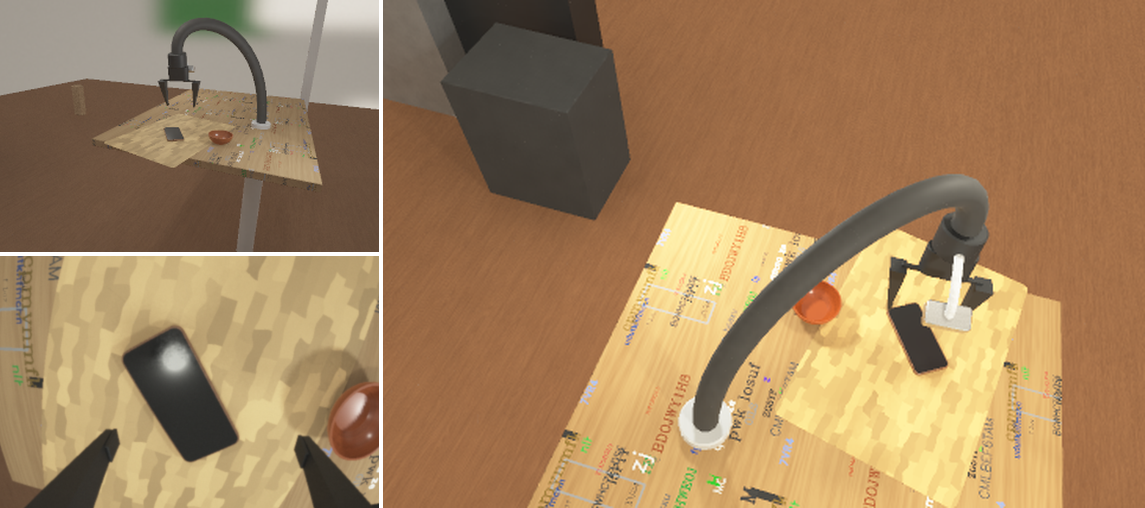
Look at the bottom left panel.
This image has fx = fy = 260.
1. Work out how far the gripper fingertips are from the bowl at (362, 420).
23.5 cm
